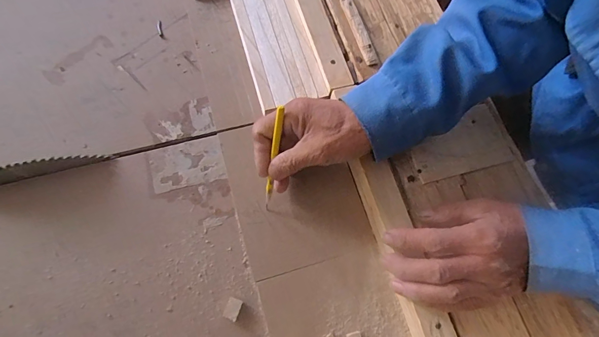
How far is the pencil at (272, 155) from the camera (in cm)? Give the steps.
Edges: (282, 105), (267, 209)
Actual size across the view: about 10.9 cm
Apparent size = sqrt((282 - 267)^2 + (209 - 105)^2) = 105 px
Focal length: about 340 px
Distance from the camera = focal length * actual size / apparent size = 340 * 10.9 / 105 = 35.3 cm
